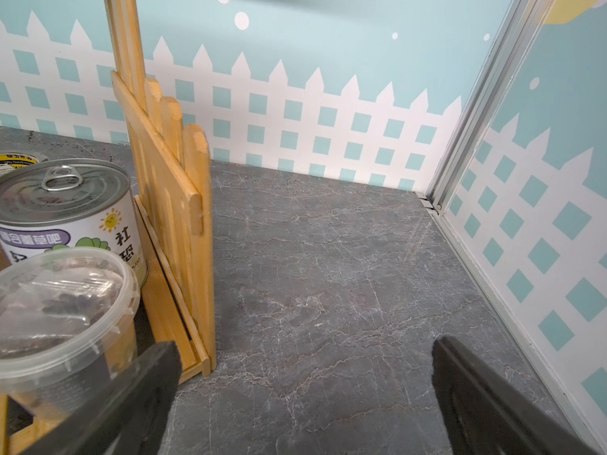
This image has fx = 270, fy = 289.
What three-part shift, in the hand's frame, reaches the tall pull-tab metal tin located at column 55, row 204, in centimetres? Reply in plain English.
15.2 centimetres to the left, 1.7 centimetres up and 8.3 centimetres forward, gripper frame.
